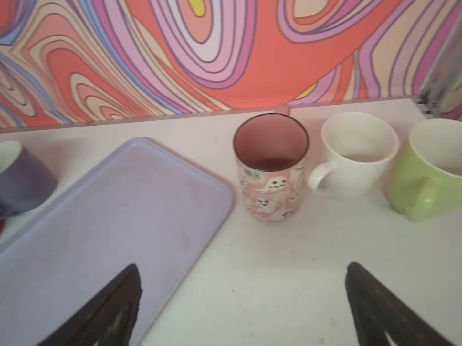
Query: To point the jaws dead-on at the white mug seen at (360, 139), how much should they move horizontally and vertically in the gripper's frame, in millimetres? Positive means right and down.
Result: 170, 33
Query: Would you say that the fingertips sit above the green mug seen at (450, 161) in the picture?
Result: no
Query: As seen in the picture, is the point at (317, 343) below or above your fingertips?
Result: below
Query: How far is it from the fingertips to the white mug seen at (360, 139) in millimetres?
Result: 271
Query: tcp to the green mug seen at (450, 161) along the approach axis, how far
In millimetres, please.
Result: 163
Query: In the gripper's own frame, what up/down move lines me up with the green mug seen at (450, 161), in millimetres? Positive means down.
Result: 39
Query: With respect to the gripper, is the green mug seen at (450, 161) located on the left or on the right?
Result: right
